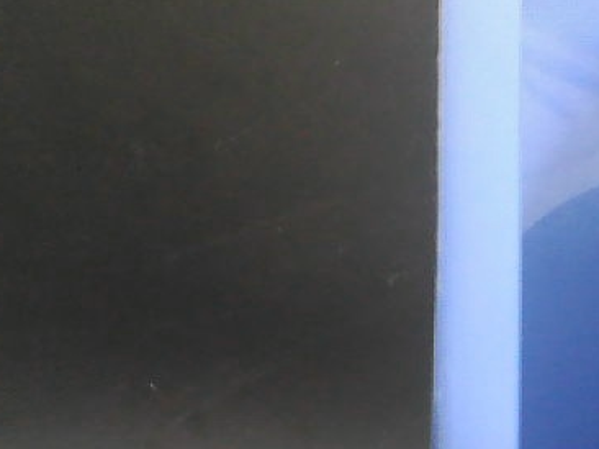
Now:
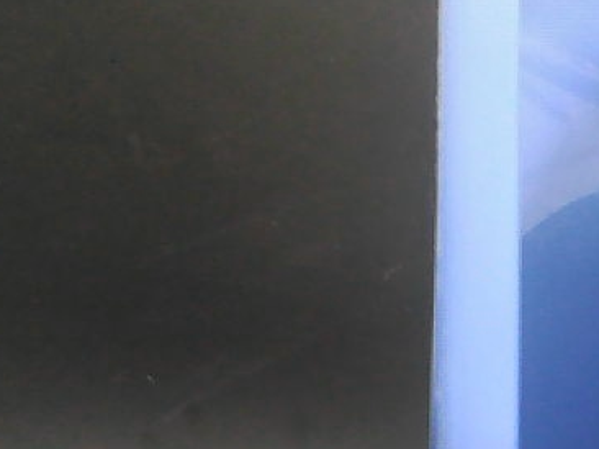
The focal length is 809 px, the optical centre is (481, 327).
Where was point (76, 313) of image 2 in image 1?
[78, 321]
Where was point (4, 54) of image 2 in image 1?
[6, 59]
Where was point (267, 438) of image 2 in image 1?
[270, 445]
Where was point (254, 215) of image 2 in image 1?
[258, 221]
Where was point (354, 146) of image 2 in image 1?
[359, 151]
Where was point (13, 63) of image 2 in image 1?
[16, 68]
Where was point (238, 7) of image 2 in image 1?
[243, 10]
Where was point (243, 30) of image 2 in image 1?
[247, 33]
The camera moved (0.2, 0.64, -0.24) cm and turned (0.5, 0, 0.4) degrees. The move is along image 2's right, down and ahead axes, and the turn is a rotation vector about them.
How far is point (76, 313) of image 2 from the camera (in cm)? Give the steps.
Match in image 1: (78, 321)
Lens distortion: small
Corrected for the turn = (78, 321) rotated by (-0.5, 0, -0.4) degrees = (78, 331)
Disparity in y = 331 − 313 = 18 px
Pixels from centre = 331 − 327 = 4 px
Depth = (focal length × move down − pixels from centre × move ahead) ÷ disparity = (809 × 0.64 − 4 × (-0.24)) ÷ 18 = (517.76 − (-0.96)) ÷ 18 = 518.72 ÷ 18 = 28.8 cm
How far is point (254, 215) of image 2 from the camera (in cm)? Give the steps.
Match in image 1: (258, 221)
Lens distortion: small
Corrected for the turn = (258, 221) rotated by (-0.5, 0, -0.4) degrees = (258, 230)
Disparity in y = 230 − 215 = 15 px
Pixels from centre = 230 − 327 = -97 px
Depth = (focal length × move down − pixels from centre × move ahead) ÷ disparity = (809 × 0.64 − (-97) × (-0.24)) ÷ 15 = (517.76 − 23.28) ÷ 15 = 494.48 ÷ 15 = 33.0 cm
